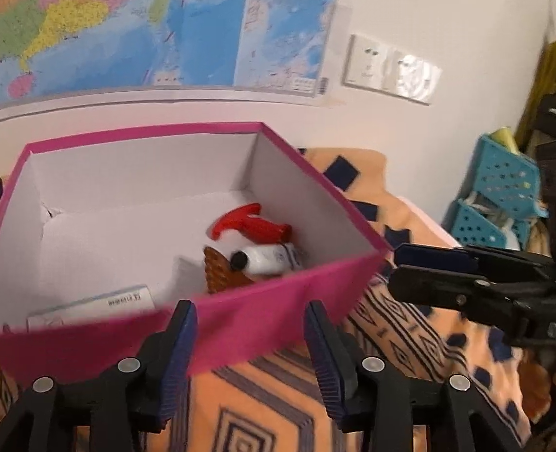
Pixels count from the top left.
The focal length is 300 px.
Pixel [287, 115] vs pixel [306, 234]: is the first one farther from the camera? Yep
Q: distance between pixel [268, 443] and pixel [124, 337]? 13.3 cm
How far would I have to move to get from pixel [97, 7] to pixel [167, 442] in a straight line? 42.0 cm
